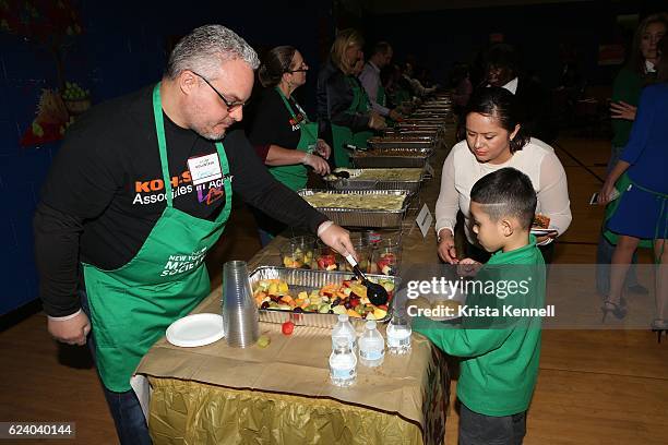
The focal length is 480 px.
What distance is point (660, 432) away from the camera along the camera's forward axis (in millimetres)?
2256

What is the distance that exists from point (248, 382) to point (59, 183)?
795 mm

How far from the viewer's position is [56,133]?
368 centimetres

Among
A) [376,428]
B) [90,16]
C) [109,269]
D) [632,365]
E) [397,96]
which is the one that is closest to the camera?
[376,428]

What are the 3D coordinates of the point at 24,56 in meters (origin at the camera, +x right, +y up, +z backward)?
(-2.17, 1.17, -3.37)

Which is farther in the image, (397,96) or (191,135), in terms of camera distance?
(397,96)

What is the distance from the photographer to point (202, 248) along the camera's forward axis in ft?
5.64

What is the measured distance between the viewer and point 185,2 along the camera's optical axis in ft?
16.8

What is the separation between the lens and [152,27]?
182 inches

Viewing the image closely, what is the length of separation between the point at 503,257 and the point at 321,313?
584mm

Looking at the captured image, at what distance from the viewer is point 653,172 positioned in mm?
2693

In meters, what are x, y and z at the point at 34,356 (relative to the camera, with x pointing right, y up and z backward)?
(-1.95, -0.87, -3.12)

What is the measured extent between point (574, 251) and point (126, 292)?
12.9 ft

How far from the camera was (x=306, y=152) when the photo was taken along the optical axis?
3.02 m

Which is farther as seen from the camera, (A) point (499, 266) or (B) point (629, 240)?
(B) point (629, 240)

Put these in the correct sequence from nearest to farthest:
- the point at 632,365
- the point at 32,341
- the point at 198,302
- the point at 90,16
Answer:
the point at 198,302 < the point at 632,365 < the point at 32,341 < the point at 90,16

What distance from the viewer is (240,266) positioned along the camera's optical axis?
4.64 feet

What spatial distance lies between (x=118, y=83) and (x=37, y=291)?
1890 mm

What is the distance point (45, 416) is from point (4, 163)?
5.88 ft

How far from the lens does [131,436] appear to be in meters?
1.84

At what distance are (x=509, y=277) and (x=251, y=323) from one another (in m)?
0.79

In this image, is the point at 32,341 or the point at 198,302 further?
the point at 32,341

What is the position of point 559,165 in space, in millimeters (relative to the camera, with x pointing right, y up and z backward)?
(968, 246, -2062)
